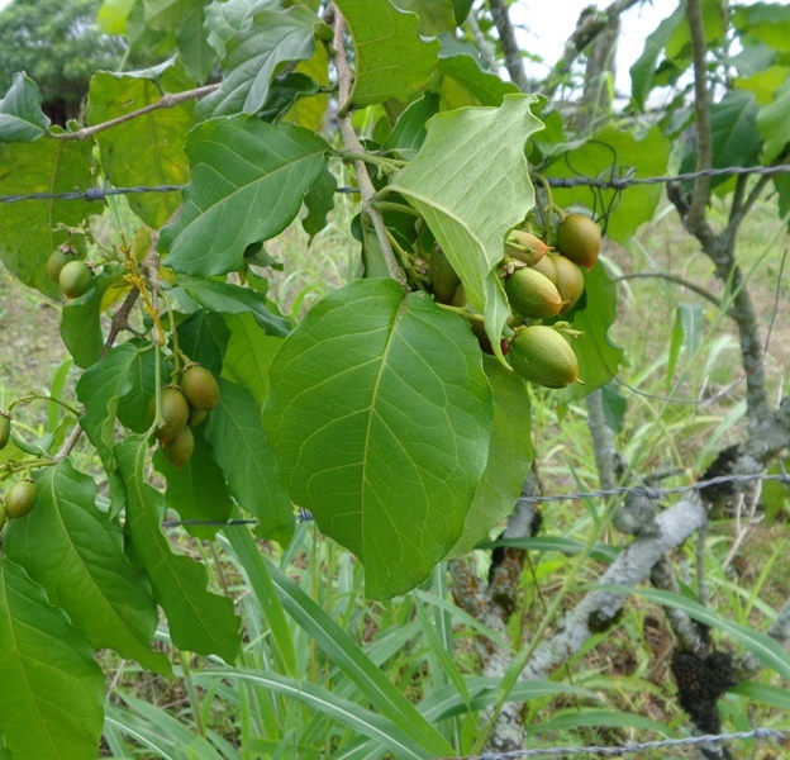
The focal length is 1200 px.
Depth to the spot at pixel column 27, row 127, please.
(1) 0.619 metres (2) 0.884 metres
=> (1) 0.619 metres
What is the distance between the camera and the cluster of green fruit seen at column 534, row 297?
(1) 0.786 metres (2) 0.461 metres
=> (2) 0.461 metres
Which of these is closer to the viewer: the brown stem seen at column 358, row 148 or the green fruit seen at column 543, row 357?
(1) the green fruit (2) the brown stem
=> (1) the green fruit
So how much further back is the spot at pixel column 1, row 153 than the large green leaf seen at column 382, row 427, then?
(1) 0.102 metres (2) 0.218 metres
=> (2) 0.218 metres
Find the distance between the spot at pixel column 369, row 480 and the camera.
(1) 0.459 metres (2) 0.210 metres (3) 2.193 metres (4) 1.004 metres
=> (1) 0.459 metres
